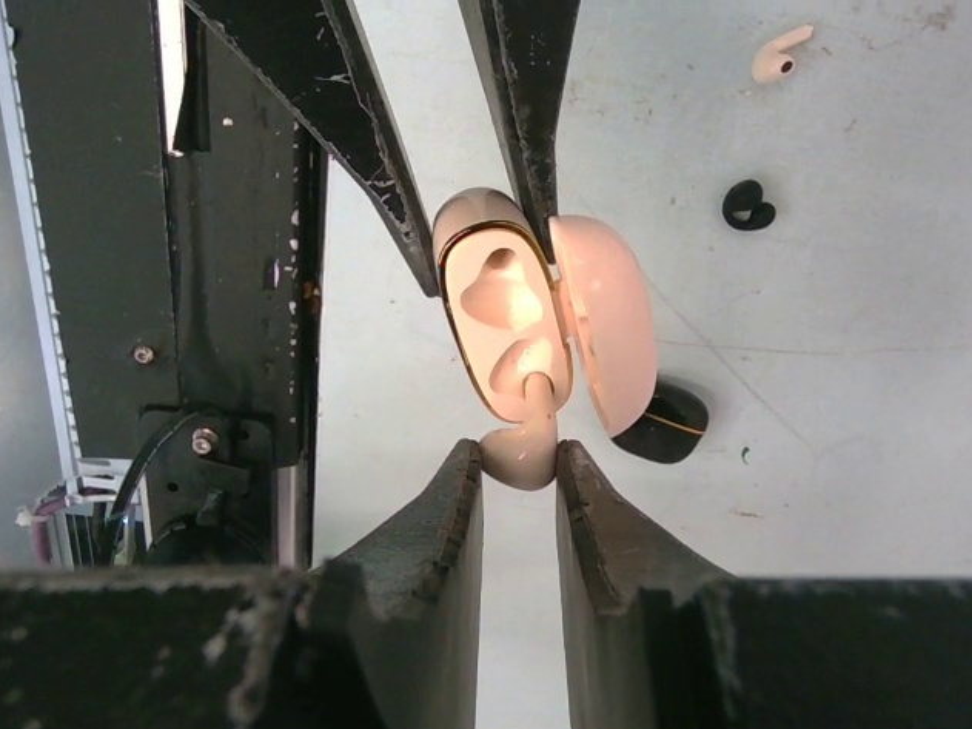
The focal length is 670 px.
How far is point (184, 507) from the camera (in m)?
0.38
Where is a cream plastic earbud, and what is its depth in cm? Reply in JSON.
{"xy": [774, 62], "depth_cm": 29.2}
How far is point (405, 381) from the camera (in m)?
0.36
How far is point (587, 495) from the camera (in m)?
0.10
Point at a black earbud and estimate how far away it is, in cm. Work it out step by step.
Location: (741, 201)
Edges: (732, 186), (760, 229)
Apparent span = √((760 − 732)² + (229 − 186)²) = 51 px
True span ≈ 2.5 cm
Distance from the camera = focal length × true span ÷ apparent span = 670 × 2.5 ÷ 51 = 32.8 cm
